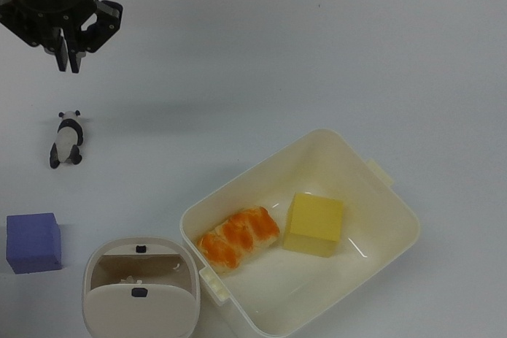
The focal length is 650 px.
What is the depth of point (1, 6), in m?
0.65
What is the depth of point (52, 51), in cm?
71.2
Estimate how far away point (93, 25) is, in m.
0.69
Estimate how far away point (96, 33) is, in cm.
66.7
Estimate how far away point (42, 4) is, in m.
0.60
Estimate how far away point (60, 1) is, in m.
0.60
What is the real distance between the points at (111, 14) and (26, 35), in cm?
9.8
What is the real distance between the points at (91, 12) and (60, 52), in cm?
8.9
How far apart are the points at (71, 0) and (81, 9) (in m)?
0.03
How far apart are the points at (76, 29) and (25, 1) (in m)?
0.08
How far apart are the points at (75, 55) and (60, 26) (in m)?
0.05
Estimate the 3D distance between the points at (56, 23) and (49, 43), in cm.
3.4
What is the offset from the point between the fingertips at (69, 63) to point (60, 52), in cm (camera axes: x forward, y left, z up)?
-2.6, 0.6, 0.6
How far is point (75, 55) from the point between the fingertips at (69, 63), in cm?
3.1
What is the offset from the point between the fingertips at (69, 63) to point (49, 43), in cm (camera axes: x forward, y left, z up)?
-5.0, 1.3, 1.0
